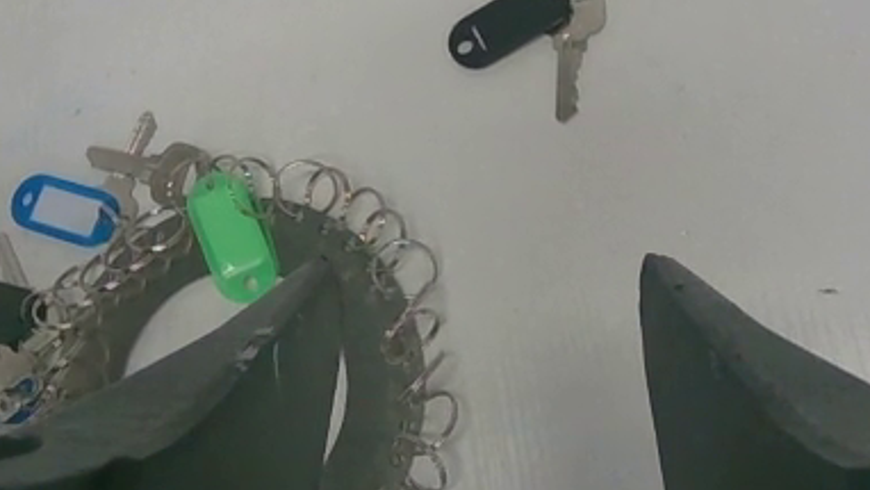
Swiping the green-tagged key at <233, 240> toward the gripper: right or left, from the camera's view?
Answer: right
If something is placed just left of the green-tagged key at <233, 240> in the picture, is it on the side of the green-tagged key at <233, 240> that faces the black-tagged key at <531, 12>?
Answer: no
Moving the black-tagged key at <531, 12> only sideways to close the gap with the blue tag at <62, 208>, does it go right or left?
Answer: left
